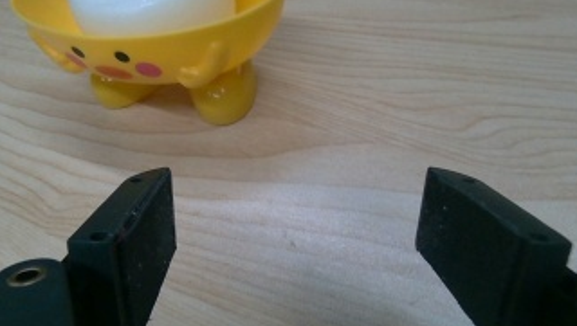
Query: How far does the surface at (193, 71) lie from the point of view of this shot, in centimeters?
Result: Maybe 14.8 cm.
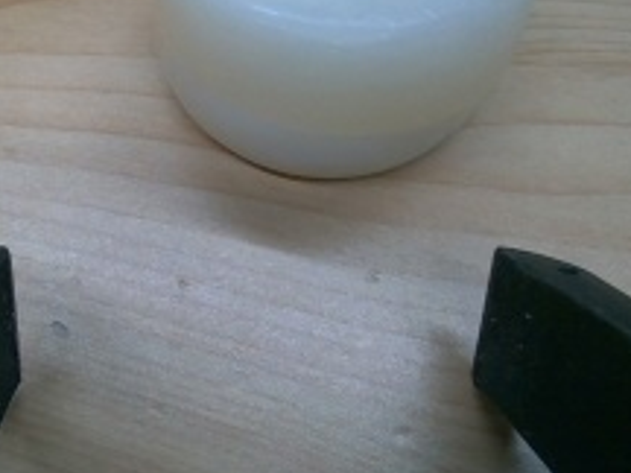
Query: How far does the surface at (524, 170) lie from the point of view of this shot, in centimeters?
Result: Maybe 13.3 cm.
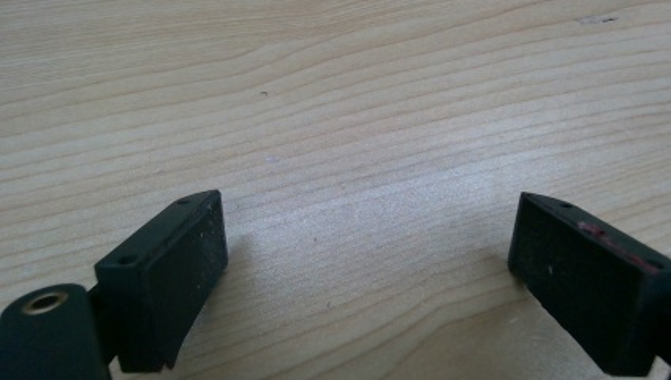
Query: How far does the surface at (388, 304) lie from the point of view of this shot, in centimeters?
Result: Maybe 10.1 cm.
